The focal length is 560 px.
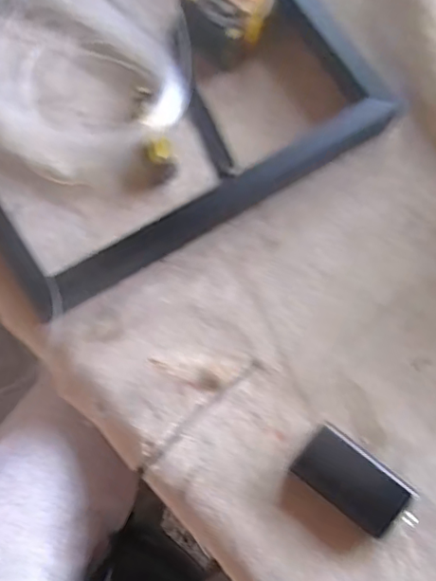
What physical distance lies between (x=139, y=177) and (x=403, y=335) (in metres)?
0.249

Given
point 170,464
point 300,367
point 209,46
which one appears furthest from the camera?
point 209,46

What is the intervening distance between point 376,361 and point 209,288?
144 millimetres

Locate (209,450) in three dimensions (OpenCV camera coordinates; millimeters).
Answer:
(-6, 123, 413)

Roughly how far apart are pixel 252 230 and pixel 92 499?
26.3cm

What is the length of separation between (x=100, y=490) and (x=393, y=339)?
0.892 feet

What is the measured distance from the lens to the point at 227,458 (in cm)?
41.2

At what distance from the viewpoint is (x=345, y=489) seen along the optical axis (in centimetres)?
40.3

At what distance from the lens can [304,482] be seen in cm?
40.7

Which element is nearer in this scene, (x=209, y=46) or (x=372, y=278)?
(x=372, y=278)

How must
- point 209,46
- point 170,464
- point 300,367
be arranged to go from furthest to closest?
point 209,46 → point 300,367 → point 170,464

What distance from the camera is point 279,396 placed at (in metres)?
0.438

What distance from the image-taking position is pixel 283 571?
1.261ft

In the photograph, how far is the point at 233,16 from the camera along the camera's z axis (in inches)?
21.02

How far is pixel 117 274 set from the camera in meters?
0.452

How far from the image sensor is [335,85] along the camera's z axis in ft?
1.833

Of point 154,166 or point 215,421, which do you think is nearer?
point 215,421

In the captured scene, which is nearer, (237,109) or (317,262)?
(317,262)

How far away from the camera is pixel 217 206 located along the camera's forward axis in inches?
18.78

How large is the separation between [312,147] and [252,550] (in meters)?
0.315

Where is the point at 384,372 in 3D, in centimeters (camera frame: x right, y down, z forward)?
(12.9, 6.9, 45.3)

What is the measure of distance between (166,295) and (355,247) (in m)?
0.159

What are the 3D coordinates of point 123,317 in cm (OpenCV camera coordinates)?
(-7.6, 2.4, 44.6)
